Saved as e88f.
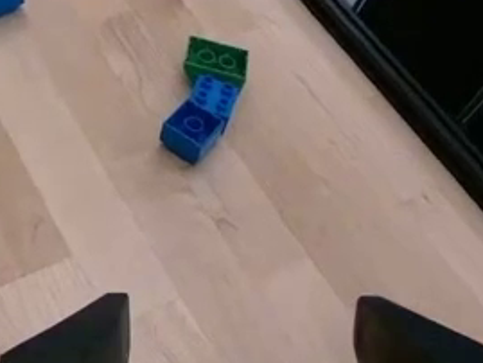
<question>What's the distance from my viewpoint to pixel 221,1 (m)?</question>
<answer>It's 0.519 m away.</answer>
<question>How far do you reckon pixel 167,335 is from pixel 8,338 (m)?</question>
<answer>Roughly 0.089 m.</answer>
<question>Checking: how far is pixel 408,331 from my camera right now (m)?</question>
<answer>Roughly 0.089 m.</answer>
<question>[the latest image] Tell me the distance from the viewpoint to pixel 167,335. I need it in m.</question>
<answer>Estimated at 0.331 m.</answer>
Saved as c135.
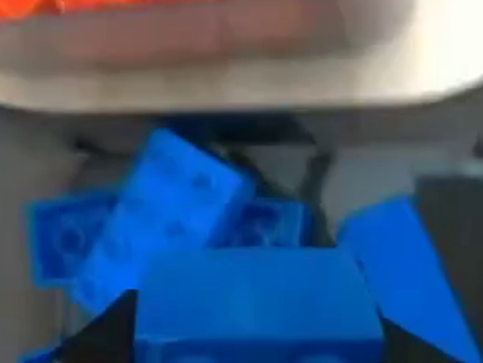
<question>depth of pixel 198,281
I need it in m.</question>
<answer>Roughly 0.083 m.</answer>
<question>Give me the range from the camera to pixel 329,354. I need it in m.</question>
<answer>Approximately 0.073 m.</answer>
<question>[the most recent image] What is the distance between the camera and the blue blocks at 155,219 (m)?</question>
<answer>The blue blocks at 155,219 sits about 0.177 m away.</answer>
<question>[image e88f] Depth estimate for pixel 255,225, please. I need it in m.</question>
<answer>That's 0.394 m.</answer>
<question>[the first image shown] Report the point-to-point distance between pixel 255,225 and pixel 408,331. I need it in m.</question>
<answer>Roughly 0.305 m in a straight line.</answer>
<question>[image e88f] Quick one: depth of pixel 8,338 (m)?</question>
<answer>About 0.303 m from the camera.</answer>
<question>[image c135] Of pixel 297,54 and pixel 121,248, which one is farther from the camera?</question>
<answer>Pixel 297,54 is the farther one.</answer>
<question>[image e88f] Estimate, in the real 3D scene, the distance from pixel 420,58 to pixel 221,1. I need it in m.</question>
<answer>That's roughly 1.318 m.</answer>
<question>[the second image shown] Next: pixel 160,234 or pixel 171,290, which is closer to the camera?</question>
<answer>I'd say pixel 171,290.</answer>
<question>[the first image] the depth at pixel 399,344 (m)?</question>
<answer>Roughly 0.090 m from the viewpoint.</answer>
